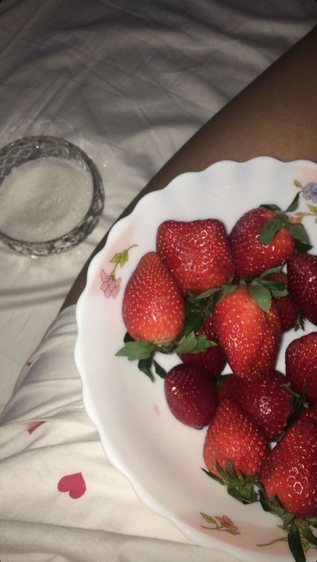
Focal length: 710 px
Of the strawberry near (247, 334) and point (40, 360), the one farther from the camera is point (40, 360).
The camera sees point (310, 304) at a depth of 36 centimetres.
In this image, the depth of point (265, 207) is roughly 37 centimetres.
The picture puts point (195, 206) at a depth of 37 centimetres.
